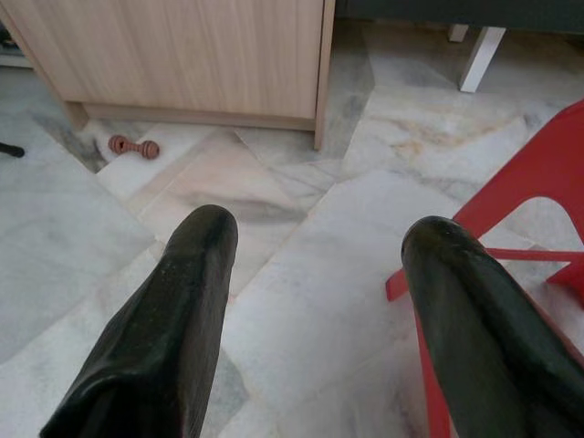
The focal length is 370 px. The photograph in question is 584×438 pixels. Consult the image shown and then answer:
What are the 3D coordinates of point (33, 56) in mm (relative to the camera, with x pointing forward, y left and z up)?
(700, 494, 305)

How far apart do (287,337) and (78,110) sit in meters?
0.682

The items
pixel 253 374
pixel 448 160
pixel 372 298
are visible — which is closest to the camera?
pixel 253 374

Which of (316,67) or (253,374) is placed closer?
(253,374)

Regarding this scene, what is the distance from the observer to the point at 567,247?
70.0cm

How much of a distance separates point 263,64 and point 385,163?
334mm

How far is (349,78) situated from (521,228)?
0.554m

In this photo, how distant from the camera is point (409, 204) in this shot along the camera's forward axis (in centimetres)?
75.1

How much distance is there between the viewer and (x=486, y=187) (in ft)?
1.297

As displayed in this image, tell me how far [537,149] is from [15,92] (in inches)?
44.14

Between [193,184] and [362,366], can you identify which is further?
[193,184]

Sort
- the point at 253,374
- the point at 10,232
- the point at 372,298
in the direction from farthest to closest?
the point at 10,232 > the point at 372,298 > the point at 253,374

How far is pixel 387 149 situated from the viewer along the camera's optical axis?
838 mm

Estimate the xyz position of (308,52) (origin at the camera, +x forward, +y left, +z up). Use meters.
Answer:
(0.638, -0.025, 0.284)

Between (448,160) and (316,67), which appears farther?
(448,160)

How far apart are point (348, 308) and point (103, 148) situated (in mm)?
635

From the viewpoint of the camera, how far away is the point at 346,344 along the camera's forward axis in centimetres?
59.0

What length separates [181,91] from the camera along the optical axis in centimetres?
73.6

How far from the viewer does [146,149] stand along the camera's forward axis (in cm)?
79.2

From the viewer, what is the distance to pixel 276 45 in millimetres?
633

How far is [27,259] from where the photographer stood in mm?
673

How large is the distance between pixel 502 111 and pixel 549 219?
321 mm

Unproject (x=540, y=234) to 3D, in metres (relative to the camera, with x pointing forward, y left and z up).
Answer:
(0.714, -0.476, -0.032)
